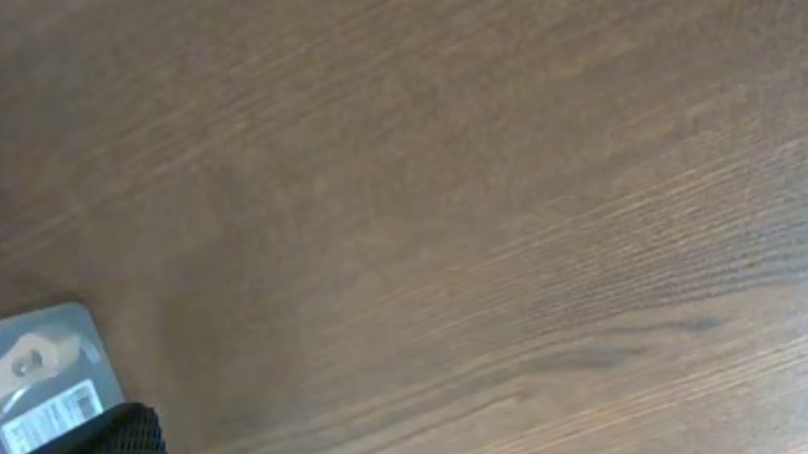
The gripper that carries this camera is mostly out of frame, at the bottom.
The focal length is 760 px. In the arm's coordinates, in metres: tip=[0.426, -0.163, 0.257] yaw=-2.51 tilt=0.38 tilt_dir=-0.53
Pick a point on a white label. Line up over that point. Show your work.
White label: pixel (19, 431)
Going straight down, the gripper lands at: (607, 195)
Gap right in the image ~ -0.256 m
Gap up in the image ~ -0.105 m
Image right, in the arm's axes = (cos(yaw), sin(yaw)) = (cos(-2.51), sin(-2.51)) = (-0.807, -0.590)
Image up, in the arm's axes = (-sin(yaw), cos(yaw)) = (0.590, -0.807)
Move = gap right * image right + gap up * image up = -0.256 * (-0.807, -0.590) + (-0.105) * (0.590, -0.807) = (0.145, 0.236) m
New position = tip + move = (0.426, -0.163) + (0.145, 0.236) = (0.571, 0.073) m
Length of the move = sqrt(0.145**2 + 0.236**2) = 0.277 m
Lined up to begin with (within 0.02 m)? 0.277 >= 0.02, so no
